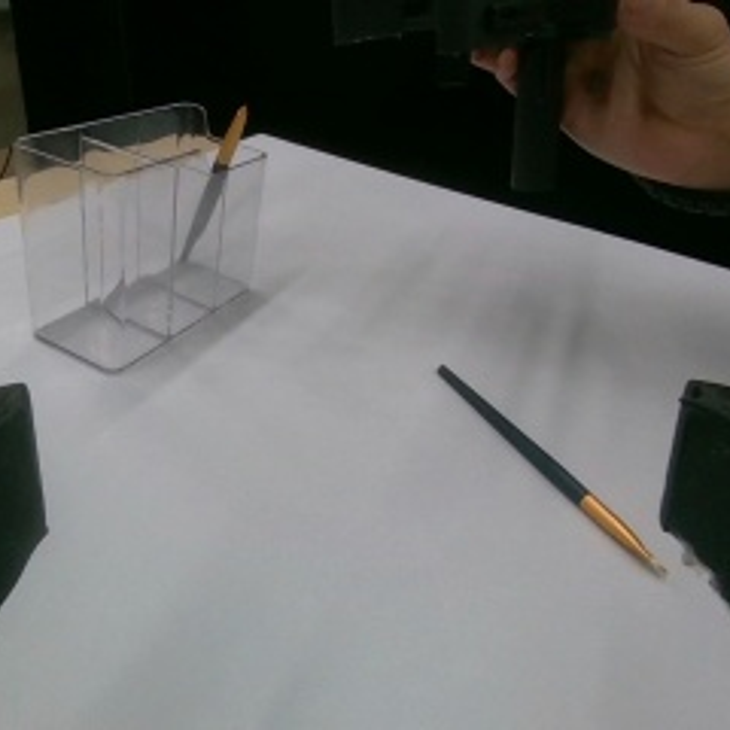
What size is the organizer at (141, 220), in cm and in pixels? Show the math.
Physical size ≈ 12.5 cm
Opposite edges: (135, 114), (160, 344)
Size in the image = √((160 − 135)² + (344 − 114)²) = 231 px
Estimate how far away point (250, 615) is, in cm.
22.4
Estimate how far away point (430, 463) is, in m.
0.301
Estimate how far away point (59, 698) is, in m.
0.193
